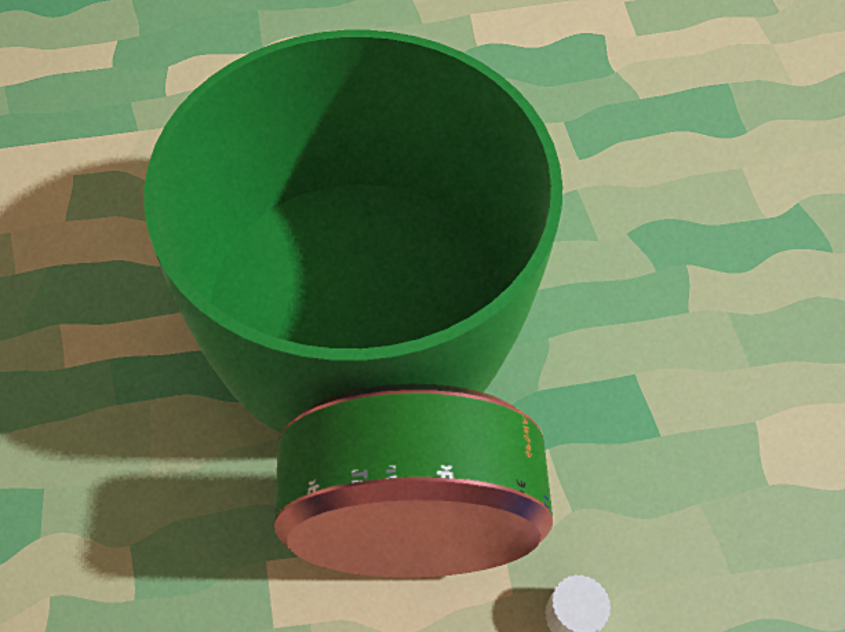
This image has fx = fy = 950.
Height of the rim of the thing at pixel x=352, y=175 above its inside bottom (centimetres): 7.9 centimeters
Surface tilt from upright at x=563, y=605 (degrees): 90 degrees
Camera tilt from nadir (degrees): 30 degrees
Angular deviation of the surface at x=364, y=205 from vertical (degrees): 90 degrees
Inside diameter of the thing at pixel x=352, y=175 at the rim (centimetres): 13.0 centimeters
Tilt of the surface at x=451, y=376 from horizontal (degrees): 87 degrees
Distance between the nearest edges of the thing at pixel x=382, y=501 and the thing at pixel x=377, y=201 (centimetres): 0.5 centimeters
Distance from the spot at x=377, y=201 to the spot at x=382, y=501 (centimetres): 17.4 centimeters
